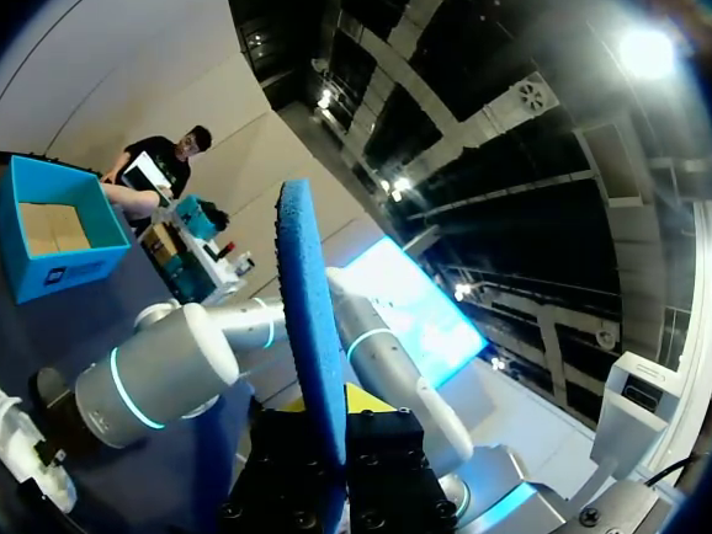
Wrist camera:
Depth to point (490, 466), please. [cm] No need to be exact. Approximately 37 centimeters
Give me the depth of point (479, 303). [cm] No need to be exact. Approximately 611 centimeters
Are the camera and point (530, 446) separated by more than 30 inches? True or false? True
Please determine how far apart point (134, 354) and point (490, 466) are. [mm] Approximately 624 millimeters
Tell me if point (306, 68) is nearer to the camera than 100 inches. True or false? False
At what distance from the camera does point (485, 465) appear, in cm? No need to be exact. Approximately 38 centimeters
